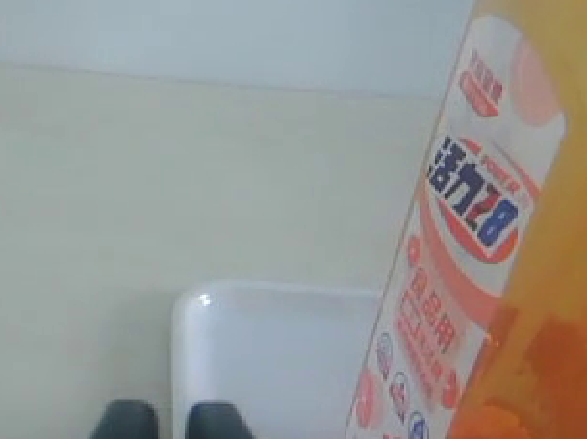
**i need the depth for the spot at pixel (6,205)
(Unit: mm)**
509mm.

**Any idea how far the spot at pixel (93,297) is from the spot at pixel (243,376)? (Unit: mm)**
88mm.

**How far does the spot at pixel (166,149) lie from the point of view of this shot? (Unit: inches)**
23.5in.

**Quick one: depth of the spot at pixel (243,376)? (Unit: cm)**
41.5cm.

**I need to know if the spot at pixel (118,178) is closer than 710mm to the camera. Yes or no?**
Yes.

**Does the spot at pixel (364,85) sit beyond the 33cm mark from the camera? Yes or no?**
Yes.

